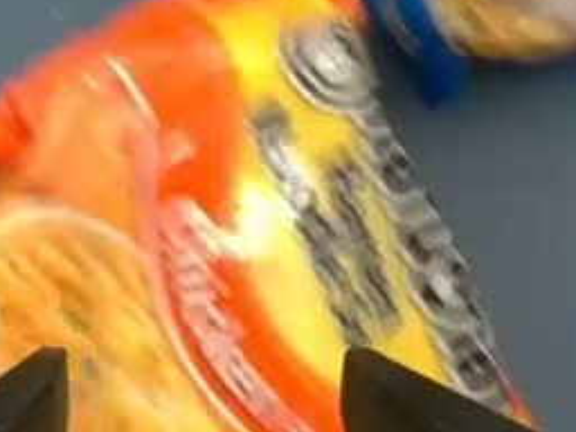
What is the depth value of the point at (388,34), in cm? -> 21.2 cm.
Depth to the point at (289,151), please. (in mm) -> 151 mm.
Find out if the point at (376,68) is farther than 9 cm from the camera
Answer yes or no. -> Yes.
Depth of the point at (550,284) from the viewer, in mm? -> 209 mm.
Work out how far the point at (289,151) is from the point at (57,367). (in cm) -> 7.3 cm.
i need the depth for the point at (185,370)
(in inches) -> 5.5 in.
